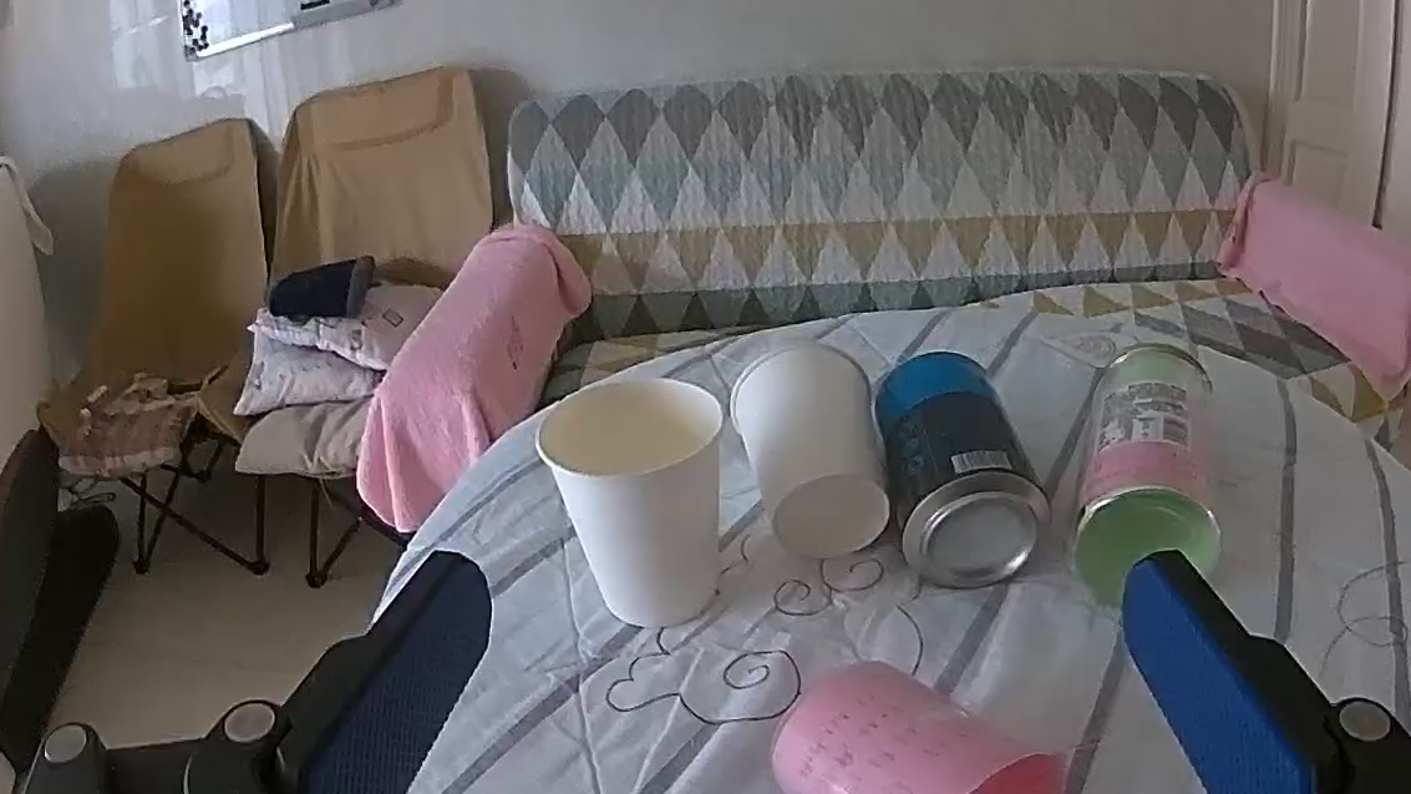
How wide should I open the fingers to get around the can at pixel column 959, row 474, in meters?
0.059 meters
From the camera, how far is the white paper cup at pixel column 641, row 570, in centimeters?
28.6 centimeters
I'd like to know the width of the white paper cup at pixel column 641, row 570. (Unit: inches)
2.3 inches
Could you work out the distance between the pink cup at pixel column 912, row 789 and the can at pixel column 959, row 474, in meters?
0.146 meters
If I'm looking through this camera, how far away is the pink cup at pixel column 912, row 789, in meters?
0.175 meters
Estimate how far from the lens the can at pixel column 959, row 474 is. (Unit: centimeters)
30.2 centimeters
